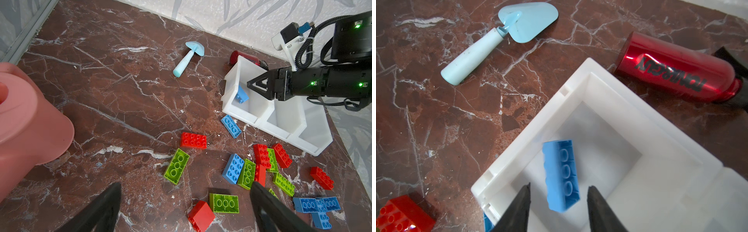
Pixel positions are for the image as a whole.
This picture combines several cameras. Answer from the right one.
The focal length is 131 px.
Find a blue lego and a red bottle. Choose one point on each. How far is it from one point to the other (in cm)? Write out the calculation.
Blue lego: at (561, 174), depth ≈ 12.8 cm
Red bottle: at (677, 74), depth ≈ 13.5 cm
Difference across the image ≈ 15.4 cm
Depth difference = 13.5 − 12.8 = 0.7 cm
Total distance = √(difference across the image² + depth difference²) = √(15.4² + 0.7²) = 15.4 cm
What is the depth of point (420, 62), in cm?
22.8
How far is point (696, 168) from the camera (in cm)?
9.3
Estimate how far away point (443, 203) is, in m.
0.18
